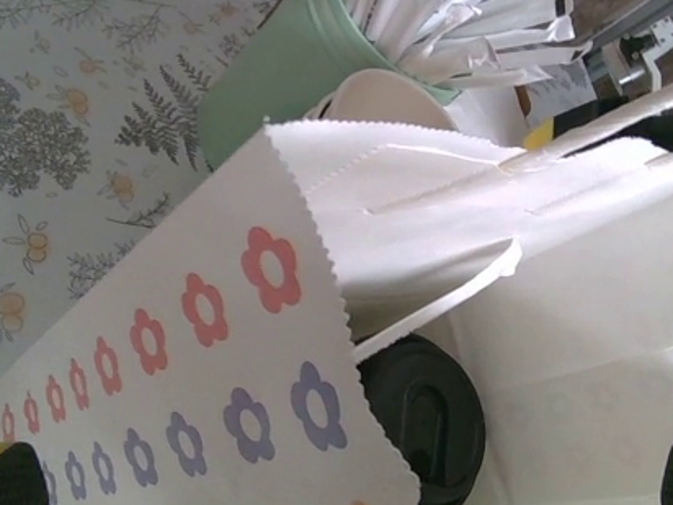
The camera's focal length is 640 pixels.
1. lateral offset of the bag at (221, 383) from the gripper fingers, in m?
0.024 left
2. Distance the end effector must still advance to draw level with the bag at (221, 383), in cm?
2.6
